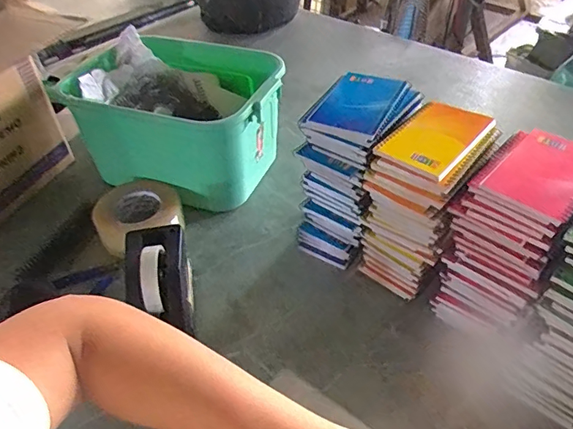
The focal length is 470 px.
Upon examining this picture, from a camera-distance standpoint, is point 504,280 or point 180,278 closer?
point 504,280

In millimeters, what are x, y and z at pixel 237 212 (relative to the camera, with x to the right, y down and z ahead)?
(-84, -4, 799)

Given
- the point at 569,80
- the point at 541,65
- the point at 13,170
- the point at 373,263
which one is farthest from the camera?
the point at 541,65

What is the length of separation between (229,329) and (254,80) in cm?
45.2

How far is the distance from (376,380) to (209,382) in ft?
1.078

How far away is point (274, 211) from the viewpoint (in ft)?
2.591

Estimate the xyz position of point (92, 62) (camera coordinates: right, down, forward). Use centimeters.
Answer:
(-36.4, -28.5, 87.6)

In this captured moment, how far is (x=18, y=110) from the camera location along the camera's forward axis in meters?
0.813

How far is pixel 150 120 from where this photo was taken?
712 millimetres

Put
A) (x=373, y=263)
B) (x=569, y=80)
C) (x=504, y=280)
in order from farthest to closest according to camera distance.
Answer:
(x=569, y=80) → (x=373, y=263) → (x=504, y=280)

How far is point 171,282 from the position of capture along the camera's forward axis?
22.64 inches

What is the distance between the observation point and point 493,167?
505 millimetres

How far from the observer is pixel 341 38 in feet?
4.524

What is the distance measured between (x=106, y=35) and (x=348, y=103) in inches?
73.21

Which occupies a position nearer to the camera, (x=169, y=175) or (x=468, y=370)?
(x=468, y=370)

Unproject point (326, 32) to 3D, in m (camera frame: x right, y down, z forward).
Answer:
(0.117, -0.535, 1.379)

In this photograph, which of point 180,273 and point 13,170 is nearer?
point 180,273

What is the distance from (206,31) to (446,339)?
121.6 centimetres

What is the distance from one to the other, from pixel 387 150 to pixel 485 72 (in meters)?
0.754

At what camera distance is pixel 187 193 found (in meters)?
0.788

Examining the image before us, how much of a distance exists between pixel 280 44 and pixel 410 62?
0.404m

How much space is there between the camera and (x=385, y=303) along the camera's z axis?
652mm

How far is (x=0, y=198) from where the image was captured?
80.7 centimetres
